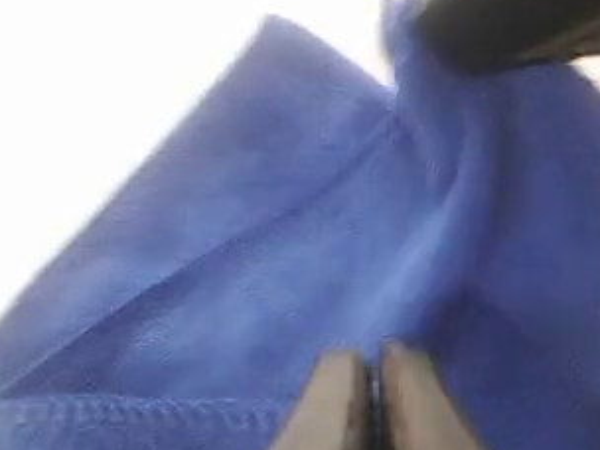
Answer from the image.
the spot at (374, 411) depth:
10.1 cm
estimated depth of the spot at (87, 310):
26.1 cm
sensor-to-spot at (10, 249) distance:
26.9 cm
